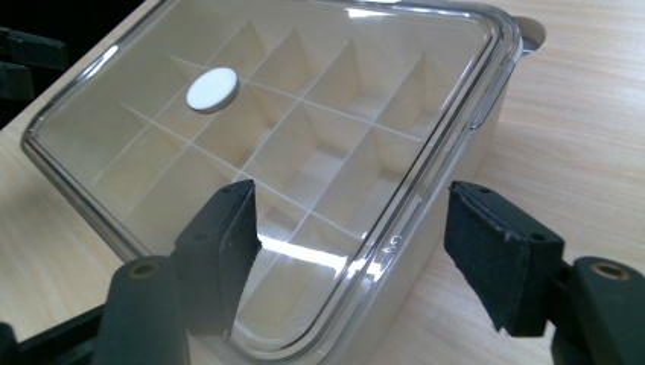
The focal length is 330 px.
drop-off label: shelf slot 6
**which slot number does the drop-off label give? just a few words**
slot 6

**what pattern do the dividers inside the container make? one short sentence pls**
The dividers form a grid of small rectangular compartments.

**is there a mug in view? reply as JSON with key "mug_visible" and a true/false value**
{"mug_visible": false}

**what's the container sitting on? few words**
a light wood-grain surface

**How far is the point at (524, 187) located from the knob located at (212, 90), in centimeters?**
Approx. 19.6 cm

